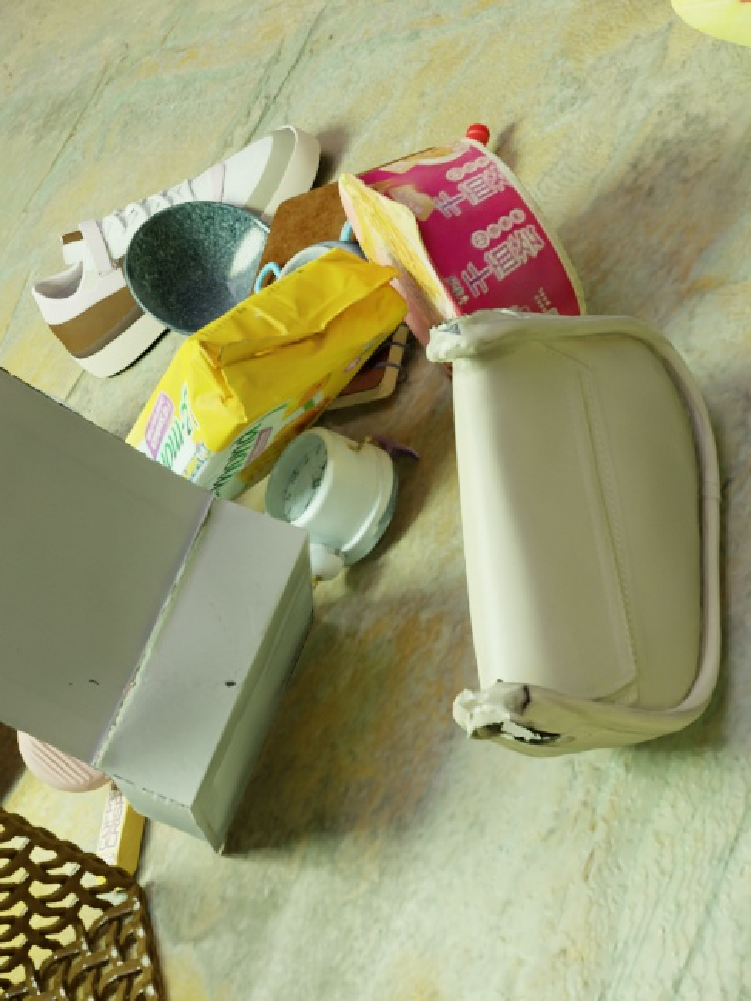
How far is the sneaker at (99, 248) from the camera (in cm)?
124.1
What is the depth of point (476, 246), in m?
0.825
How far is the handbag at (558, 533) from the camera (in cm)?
70.1
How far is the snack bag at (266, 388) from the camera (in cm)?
90.4
